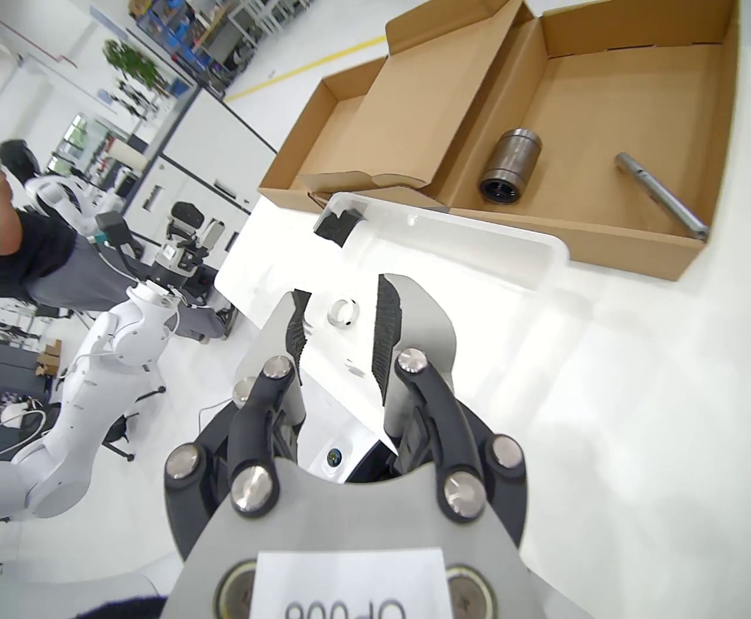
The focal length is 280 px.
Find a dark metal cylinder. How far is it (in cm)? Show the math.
Position in the image: (510, 165)
Opposite edges: (493, 202), (528, 130)
Size in the image = √((528 - 493)² + (202 - 130)²) = 80 px
Actual size ≈ 8.9 cm
Distance = focal length × actual size / size in the image = 280 × 8.9 / 80 = 31.1 cm
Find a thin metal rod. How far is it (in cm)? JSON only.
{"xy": [660, 195], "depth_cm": 22.4}
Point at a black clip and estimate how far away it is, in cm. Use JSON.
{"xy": [338, 226], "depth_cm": 40.9}
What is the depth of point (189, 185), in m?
1.314
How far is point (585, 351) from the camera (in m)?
0.251
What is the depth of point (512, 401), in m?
0.274
